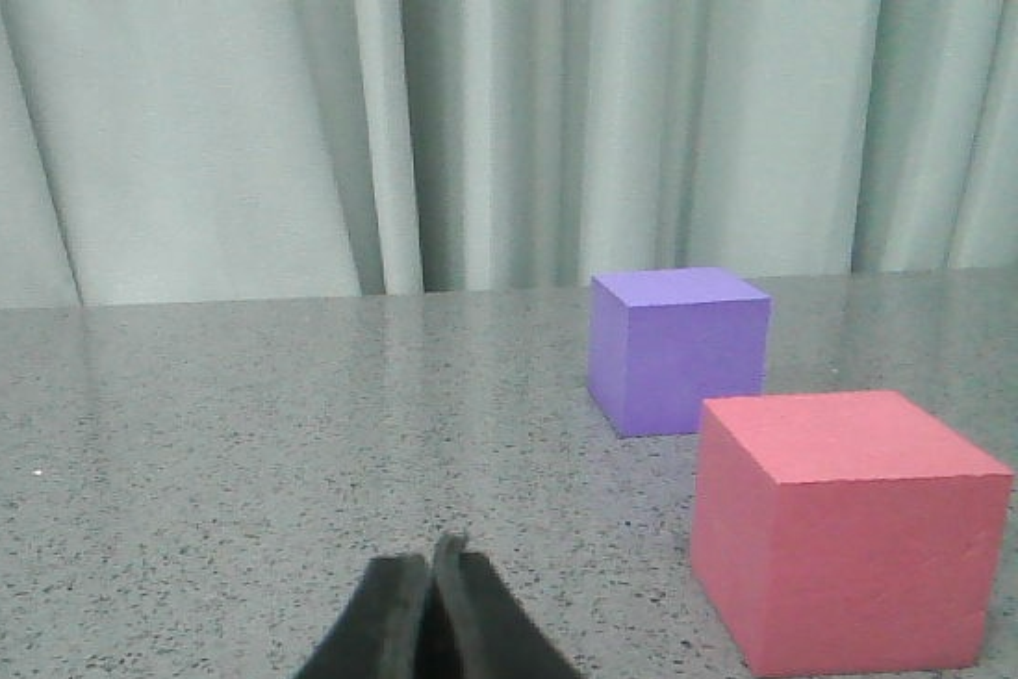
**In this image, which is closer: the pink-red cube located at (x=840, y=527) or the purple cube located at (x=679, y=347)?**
pink-red cube

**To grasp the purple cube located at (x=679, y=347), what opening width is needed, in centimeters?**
8.2

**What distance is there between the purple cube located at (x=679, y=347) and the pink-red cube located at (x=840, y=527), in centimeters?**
16.2

